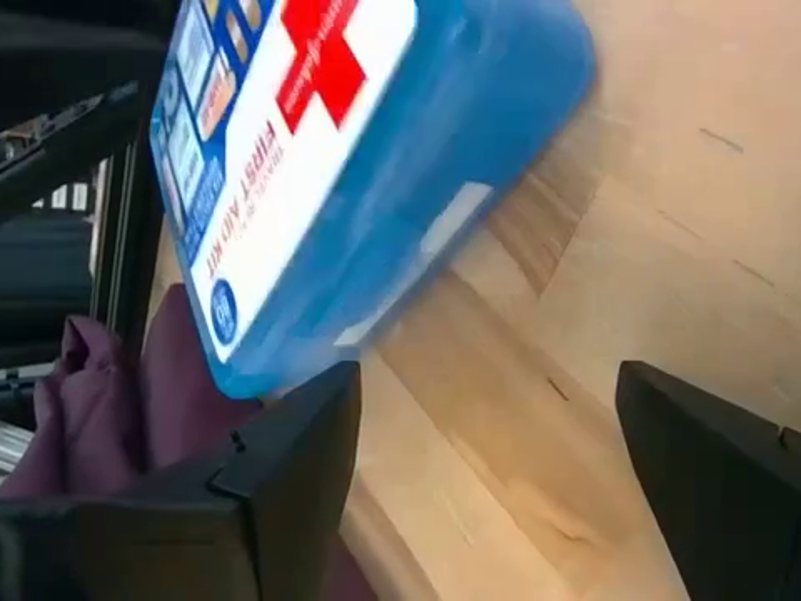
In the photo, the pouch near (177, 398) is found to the left of the gripper.
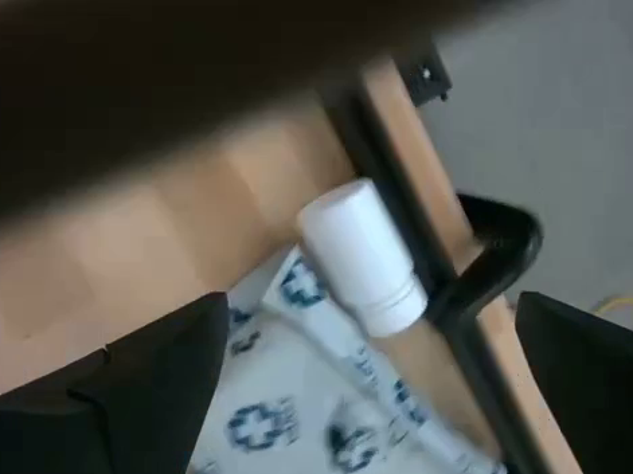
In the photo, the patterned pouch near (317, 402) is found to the left of the gripper.
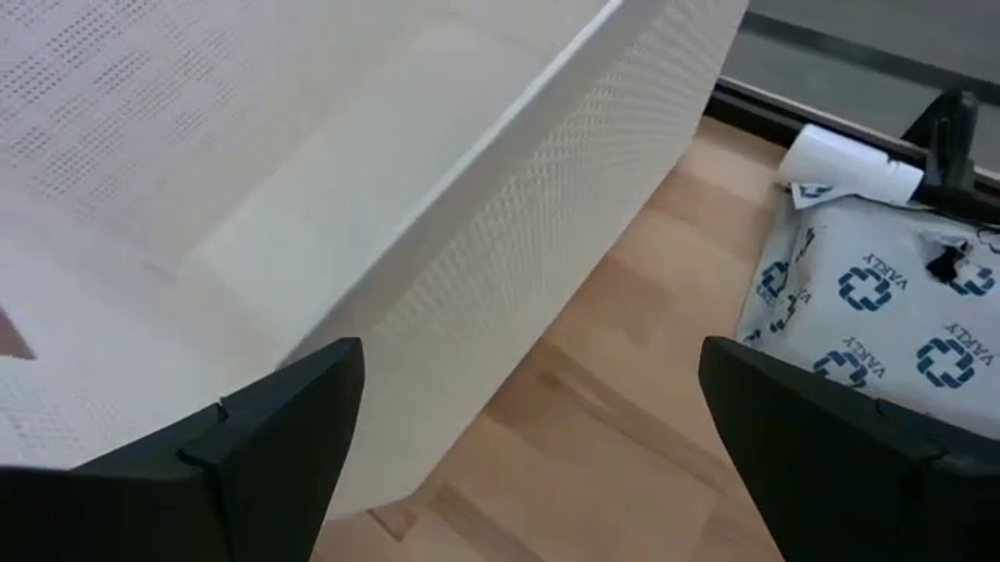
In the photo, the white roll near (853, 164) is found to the right of the gripper.
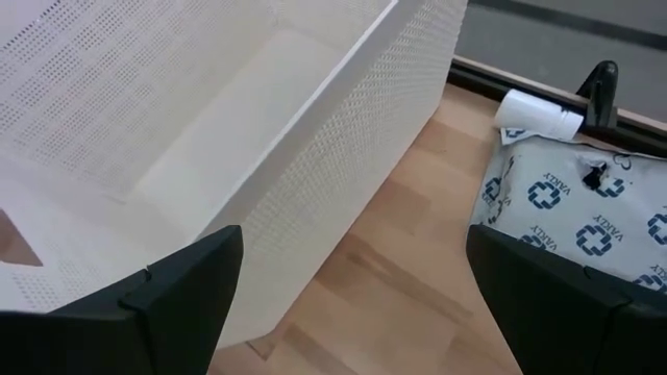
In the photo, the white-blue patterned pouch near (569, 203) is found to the right of the gripper.
